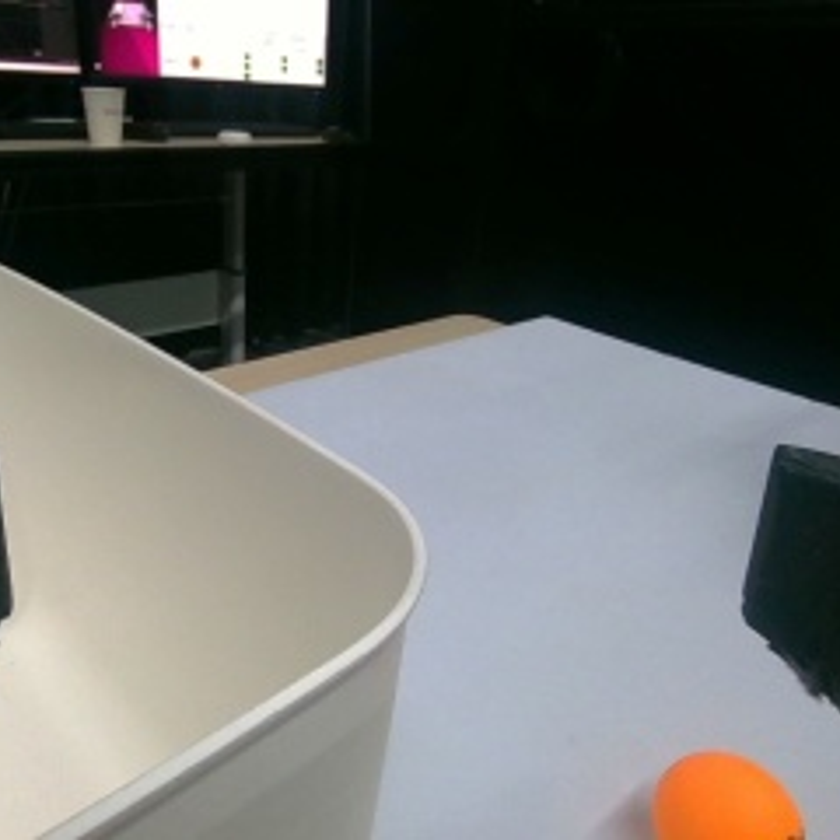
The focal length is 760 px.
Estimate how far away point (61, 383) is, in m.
0.250
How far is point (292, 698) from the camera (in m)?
0.094
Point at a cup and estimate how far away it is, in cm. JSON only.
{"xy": [103, 113], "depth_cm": 139.1}
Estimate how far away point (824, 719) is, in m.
0.296
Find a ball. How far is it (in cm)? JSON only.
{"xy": [726, 799], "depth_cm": 21.9}
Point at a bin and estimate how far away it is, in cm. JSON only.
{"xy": [337, 509], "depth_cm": 15.2}
